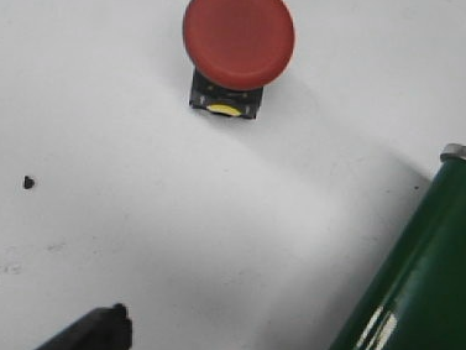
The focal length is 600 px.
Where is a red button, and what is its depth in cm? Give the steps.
Location: (237, 21)
Edges: (183, 34), (293, 34)
Size in the image = 293 - 183 = 110 px
Real size ≈ 3.8 cm
Distance from the camera = focal length * real size / size in the image = 600 * 3.8 / 110 = 20.7 cm
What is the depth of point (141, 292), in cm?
27.2
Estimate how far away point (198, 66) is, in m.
0.208
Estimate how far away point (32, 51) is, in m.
0.266
